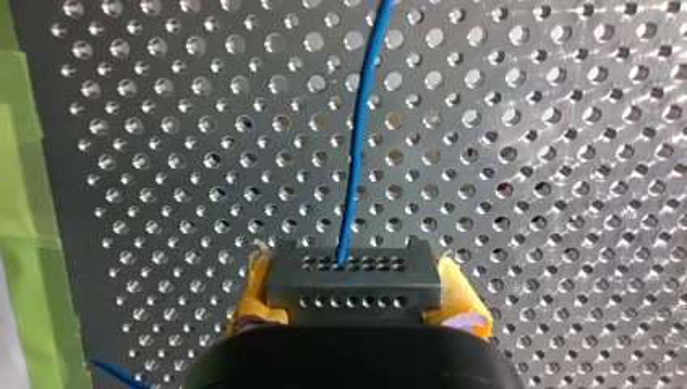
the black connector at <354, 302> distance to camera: 12.6cm
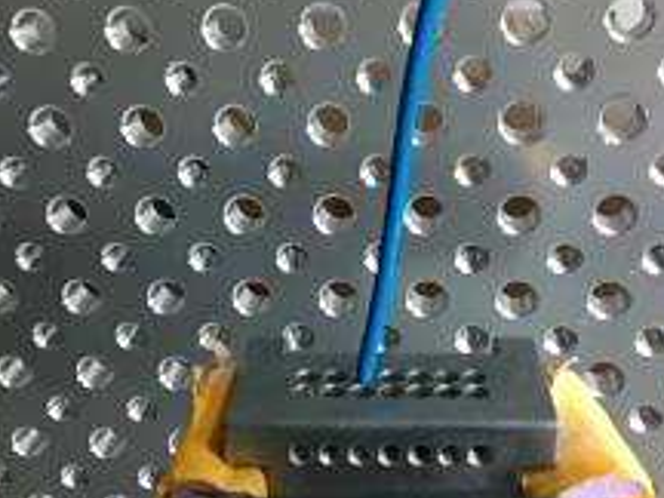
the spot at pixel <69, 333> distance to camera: 22.2cm
